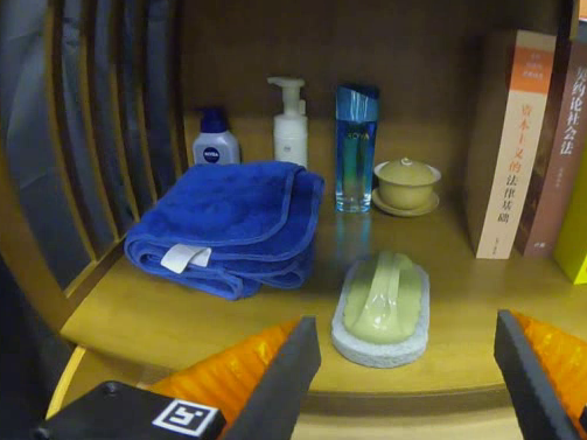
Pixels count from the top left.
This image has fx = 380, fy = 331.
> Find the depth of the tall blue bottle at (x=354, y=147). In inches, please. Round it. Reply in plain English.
From the lens, the tall blue bottle at (x=354, y=147) is about 18 in away.
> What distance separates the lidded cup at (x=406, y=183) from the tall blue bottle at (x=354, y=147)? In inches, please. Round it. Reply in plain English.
The segment joining the lidded cup at (x=406, y=183) and the tall blue bottle at (x=354, y=147) has a length of 3 in.
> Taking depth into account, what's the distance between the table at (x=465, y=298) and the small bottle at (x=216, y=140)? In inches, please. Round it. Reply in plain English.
The distance from the table at (x=465, y=298) to the small bottle at (x=216, y=140) is 15 in.
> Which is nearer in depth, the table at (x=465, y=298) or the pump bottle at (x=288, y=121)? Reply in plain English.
Comparing how far the table at (x=465, y=298) and the pump bottle at (x=288, y=121) are from the camera, the nearer is the table.
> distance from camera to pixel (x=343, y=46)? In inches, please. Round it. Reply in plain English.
Pixel (x=343, y=46) sits 18 in from the camera.
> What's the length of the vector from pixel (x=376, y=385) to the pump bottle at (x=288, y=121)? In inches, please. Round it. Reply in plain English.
The distance of pixel (x=376, y=385) from the pump bottle at (x=288, y=121) is about 14 in.
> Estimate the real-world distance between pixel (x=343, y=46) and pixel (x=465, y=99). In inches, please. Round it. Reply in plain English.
A straight line from pixel (x=343, y=46) to pixel (x=465, y=99) would be 7 in long.
